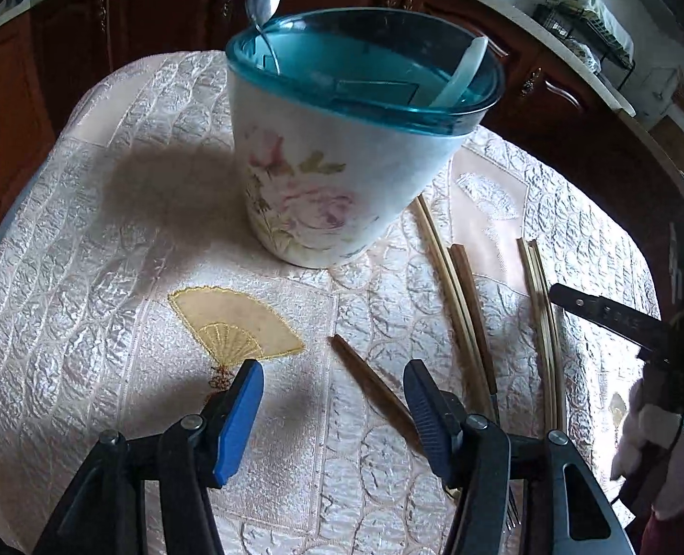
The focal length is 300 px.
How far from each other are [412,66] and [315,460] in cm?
21.4

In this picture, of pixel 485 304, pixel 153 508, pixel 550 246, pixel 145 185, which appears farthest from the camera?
pixel 550 246

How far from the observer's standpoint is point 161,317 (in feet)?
0.432

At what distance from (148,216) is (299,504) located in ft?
0.613

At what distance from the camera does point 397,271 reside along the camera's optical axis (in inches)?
7.54

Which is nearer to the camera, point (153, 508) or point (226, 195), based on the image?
point (153, 508)

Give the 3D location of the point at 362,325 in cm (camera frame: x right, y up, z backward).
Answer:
(1.2, -2.7, -16.5)

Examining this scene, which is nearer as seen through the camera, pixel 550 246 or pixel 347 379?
pixel 347 379

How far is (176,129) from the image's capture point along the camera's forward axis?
17.8cm

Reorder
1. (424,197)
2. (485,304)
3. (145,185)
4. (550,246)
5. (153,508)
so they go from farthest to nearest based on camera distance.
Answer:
(550,246) > (424,197) > (485,304) > (145,185) > (153,508)

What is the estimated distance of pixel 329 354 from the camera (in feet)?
0.494

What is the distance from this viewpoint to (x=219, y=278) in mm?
153

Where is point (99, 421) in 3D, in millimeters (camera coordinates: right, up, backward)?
(-119, -70, -94)

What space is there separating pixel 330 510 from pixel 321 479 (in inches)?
0.71

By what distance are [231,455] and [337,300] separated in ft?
0.359

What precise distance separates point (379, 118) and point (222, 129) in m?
0.161

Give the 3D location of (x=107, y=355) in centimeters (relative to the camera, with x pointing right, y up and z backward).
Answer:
(-12.1, -3.9, -11.2)

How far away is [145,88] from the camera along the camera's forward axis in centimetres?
17.5

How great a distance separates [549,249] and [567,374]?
0.454ft

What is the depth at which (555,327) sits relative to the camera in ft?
0.688

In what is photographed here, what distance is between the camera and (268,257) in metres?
0.169

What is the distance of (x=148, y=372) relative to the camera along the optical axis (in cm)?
11.6
